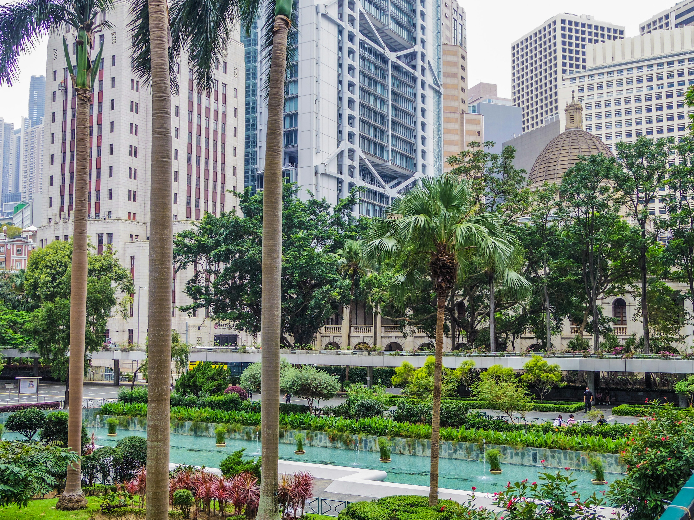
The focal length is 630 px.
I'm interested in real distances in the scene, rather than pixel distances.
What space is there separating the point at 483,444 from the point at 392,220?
10907 millimetres

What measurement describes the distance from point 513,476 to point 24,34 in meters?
21.7

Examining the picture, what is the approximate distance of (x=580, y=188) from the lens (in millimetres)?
44438

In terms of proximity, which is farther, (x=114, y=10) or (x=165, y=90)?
(x=114, y=10)

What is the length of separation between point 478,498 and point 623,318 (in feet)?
174

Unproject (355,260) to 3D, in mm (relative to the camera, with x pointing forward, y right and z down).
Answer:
(54312, 714, 86)

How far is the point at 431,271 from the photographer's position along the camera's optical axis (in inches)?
710

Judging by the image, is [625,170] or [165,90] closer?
[165,90]

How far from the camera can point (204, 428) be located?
31.5 m

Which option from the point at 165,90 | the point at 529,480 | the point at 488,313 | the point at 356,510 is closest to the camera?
the point at 165,90

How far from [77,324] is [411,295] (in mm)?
34421

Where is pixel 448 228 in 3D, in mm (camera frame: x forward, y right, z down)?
(16844, 2732, -839)

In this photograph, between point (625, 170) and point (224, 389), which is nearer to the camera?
point (224, 389)

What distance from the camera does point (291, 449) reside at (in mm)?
28234

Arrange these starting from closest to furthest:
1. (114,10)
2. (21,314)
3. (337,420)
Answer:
(114,10)
(337,420)
(21,314)

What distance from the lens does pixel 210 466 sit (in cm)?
2502

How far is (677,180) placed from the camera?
1699 inches

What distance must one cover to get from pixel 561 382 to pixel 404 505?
34.6 meters

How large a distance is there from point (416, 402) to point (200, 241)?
1163 inches

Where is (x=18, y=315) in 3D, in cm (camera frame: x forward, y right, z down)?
(6550, -3435, 580)

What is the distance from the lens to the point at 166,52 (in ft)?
39.9

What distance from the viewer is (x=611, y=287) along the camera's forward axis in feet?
177

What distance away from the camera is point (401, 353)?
162 ft
